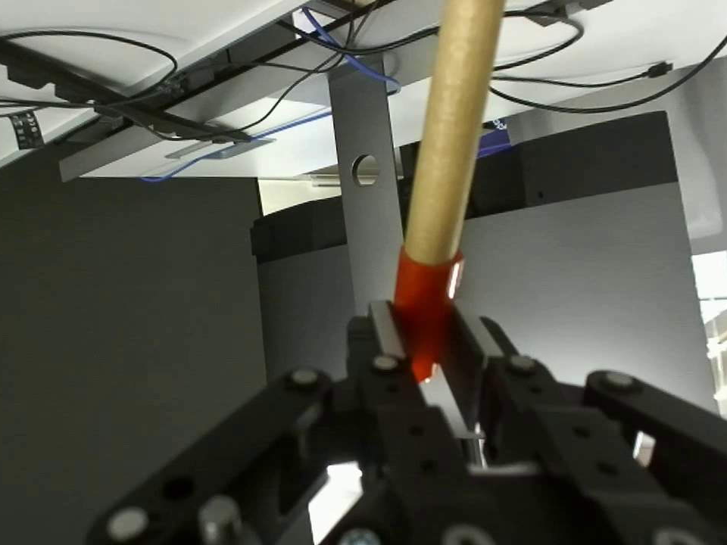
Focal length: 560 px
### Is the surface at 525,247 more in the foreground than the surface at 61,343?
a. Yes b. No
a.

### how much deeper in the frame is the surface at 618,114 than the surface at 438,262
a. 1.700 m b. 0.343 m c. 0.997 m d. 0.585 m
c.

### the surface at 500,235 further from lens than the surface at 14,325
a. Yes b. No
b.

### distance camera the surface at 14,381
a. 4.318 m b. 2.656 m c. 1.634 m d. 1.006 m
d.

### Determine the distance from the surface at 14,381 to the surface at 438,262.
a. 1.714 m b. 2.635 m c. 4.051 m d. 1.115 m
d.

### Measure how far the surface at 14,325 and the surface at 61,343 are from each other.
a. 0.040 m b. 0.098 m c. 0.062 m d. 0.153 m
b.

